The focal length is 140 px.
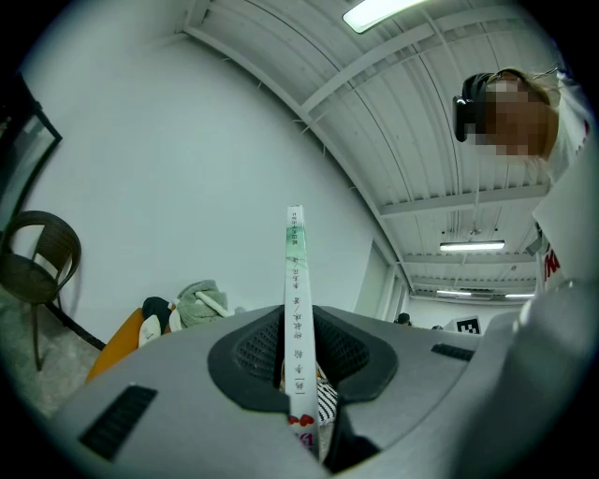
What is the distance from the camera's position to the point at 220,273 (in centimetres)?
112.4

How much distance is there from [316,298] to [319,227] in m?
0.90

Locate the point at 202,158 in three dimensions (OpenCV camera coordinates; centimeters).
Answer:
(-89.9, -74.4, 111.5)

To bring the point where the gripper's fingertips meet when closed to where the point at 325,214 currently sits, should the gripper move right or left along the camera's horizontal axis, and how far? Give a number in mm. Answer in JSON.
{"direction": "right", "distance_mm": 382}

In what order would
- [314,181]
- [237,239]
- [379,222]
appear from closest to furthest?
[237,239]
[314,181]
[379,222]

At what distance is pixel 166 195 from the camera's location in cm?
92.7

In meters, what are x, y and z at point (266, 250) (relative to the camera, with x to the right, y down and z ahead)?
(-0.302, 0.141, 1.387)

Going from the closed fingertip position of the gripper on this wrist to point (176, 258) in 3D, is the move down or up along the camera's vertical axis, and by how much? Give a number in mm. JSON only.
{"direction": "down", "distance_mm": 130}

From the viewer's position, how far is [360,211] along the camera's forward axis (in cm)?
243.7

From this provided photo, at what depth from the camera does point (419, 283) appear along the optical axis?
363.7 centimetres

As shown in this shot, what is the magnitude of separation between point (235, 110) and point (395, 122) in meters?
1.86

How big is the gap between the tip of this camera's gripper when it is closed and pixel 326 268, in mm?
1774

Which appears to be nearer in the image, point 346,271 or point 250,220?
point 250,220

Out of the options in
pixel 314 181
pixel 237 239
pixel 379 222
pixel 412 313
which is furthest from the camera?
pixel 412 313

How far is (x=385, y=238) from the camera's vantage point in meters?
2.89

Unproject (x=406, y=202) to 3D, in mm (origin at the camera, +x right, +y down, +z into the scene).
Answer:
(1797, -550, 1951)

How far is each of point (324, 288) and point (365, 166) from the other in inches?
70.65

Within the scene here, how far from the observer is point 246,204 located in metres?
1.33

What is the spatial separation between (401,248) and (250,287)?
3439mm

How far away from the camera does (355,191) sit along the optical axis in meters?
2.36

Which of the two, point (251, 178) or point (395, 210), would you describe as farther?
point (395, 210)

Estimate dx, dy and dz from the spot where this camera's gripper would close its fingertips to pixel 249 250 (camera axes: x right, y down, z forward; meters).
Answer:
(-0.452, 0.080, 1.185)

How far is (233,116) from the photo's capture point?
1.30 metres

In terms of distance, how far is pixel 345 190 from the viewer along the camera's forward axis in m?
2.26

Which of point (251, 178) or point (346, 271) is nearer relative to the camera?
point (251, 178)

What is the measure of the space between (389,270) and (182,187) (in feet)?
14.30

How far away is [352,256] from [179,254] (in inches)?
86.29
